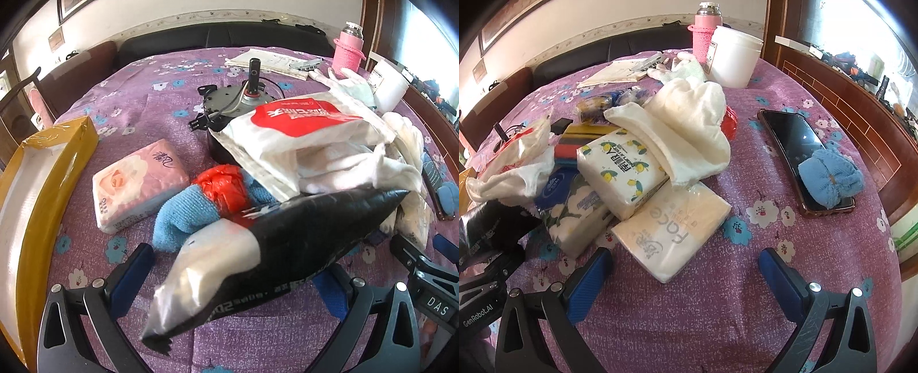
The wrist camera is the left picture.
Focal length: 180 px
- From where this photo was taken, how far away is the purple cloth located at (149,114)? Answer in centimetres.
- 20.9 centimeters
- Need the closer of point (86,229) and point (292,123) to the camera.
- Point (292,123)
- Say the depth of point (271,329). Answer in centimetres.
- 8.2 centimeters
